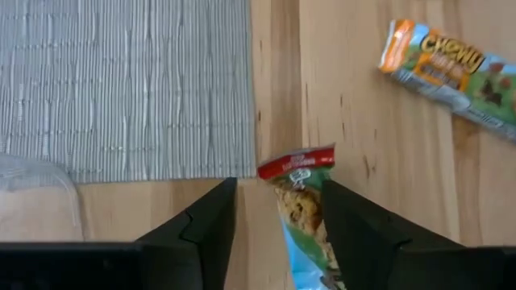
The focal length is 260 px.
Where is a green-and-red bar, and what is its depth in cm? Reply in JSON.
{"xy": [302, 200], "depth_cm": 13.6}
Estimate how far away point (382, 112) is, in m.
0.156
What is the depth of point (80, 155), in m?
0.157
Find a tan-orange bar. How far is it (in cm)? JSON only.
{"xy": [447, 68], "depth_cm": 14.0}
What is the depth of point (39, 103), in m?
0.161
